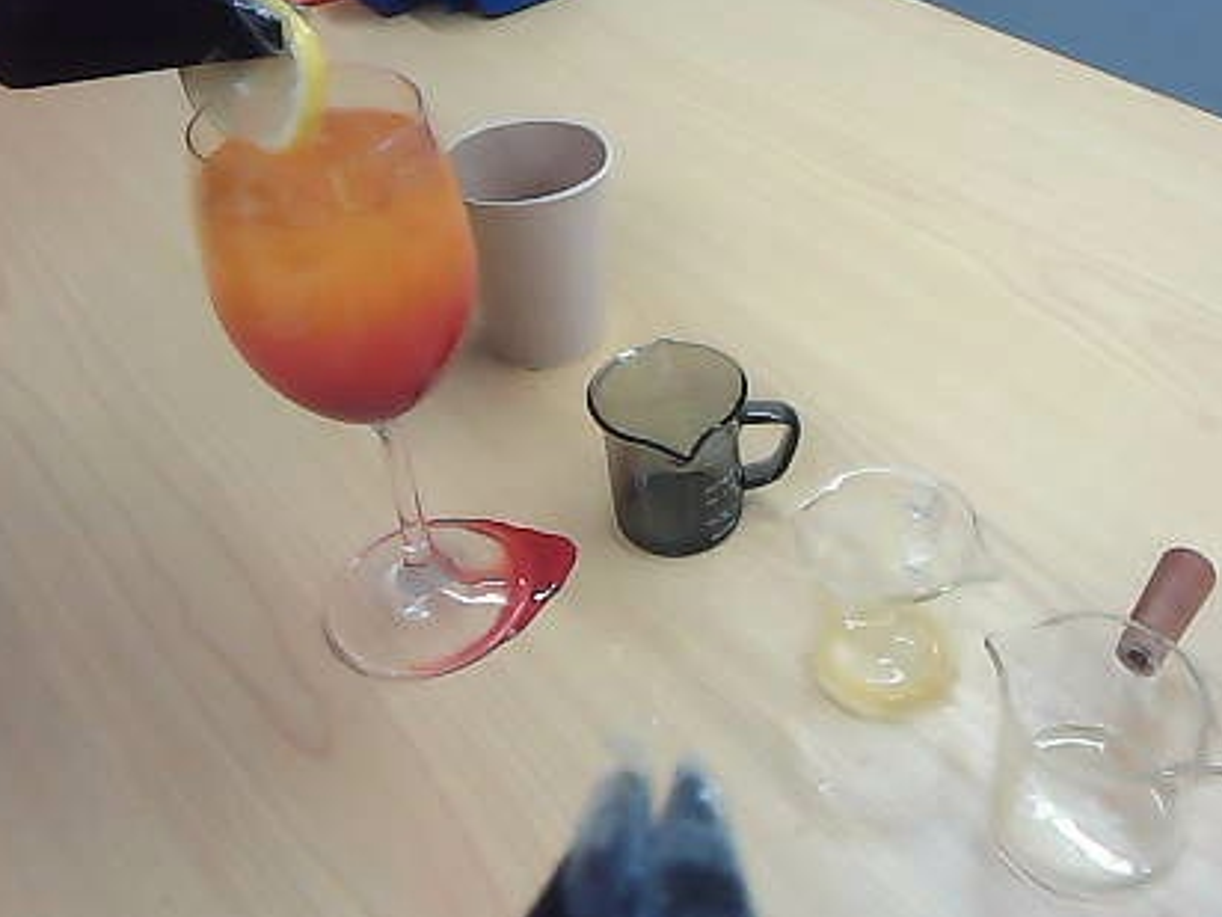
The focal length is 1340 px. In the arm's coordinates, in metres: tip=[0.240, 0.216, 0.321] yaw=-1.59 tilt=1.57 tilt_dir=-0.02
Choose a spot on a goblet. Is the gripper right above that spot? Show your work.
Goblet: pixel (345, 274)
Spot straight below the gripper: below the image
Gap right in the image ≈ -0.120 m
Gap up in the image ≈ 0.259 m
Image right, in the arm's axes = (cos(yaw), sin(yaw)) = (cos(-1.59), sin(-1.59)) = (-0.019, -1.000)
Image up, in the arm's axes = (-sin(yaw), cos(yaw)) = (1.000, -0.019)
Move = gap right * image right + gap up * image up = -0.120 * (-0.019, -1.000) + 0.259 * (1.000, -0.019) = (0.261, 0.115) m
Target = tip + move = (0.240, 0.216) + (0.261, 0.115) = (0.501, 0.331) m
Length of the move = sqrt(0.261^2 + 0.115^2) = 0.285 m
Lined up (within 0.02 m)? 0.285 >= 0.02, so no
